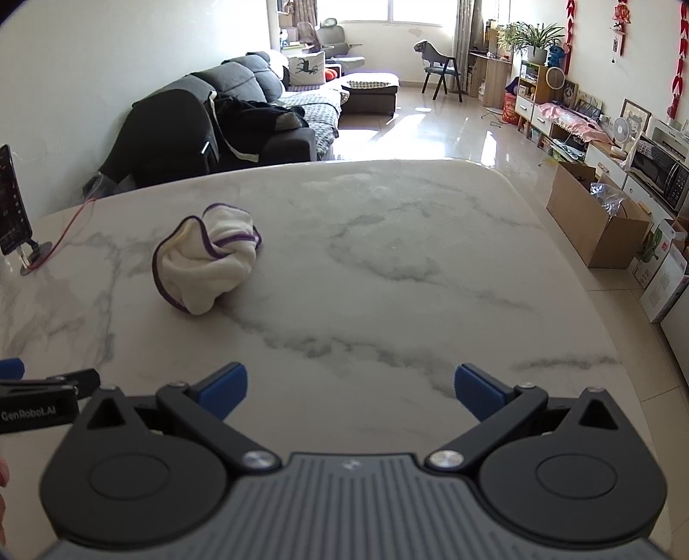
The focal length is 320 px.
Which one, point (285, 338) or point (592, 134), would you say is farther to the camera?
point (592, 134)

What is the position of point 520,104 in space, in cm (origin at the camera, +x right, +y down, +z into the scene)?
(170.5, -189.6, 259.2)

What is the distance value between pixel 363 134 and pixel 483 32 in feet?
9.991

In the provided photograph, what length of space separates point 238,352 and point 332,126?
182.0 cm

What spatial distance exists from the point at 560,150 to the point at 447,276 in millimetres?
2628

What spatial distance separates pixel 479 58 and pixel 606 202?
11.399 ft

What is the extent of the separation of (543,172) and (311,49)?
328.4 cm

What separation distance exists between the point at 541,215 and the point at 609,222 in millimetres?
525

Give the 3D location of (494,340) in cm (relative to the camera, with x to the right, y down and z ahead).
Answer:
(10.6, 3.9, 22.6)

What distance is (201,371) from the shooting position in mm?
215

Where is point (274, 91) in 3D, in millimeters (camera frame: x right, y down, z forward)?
(-652, -1582, 2168)

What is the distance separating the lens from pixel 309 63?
8.232 ft

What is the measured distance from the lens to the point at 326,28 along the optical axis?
3.390 metres

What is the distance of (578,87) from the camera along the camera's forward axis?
1908 mm

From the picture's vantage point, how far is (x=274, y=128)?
108.2cm

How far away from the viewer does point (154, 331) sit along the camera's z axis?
24.1 centimetres

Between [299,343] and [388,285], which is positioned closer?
[299,343]

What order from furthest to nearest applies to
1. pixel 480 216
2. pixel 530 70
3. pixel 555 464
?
pixel 530 70 > pixel 480 216 > pixel 555 464

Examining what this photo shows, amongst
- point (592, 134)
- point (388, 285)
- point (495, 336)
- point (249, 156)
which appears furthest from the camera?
point (592, 134)

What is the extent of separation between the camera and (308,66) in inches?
98.91

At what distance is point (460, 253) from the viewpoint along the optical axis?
29.5cm

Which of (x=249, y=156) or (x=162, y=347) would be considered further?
(x=249, y=156)

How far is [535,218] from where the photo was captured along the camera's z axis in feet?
1.103
